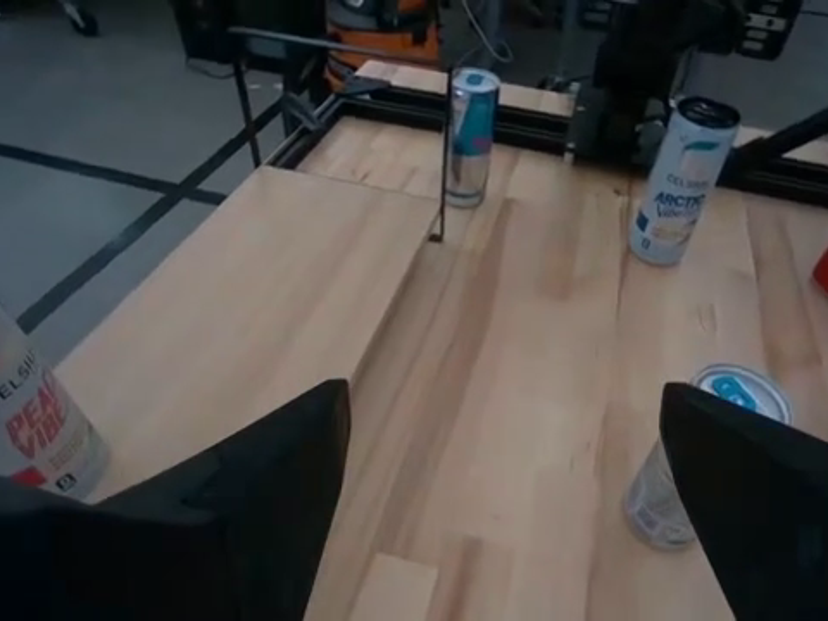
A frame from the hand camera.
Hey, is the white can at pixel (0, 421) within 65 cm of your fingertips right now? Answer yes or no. Yes.
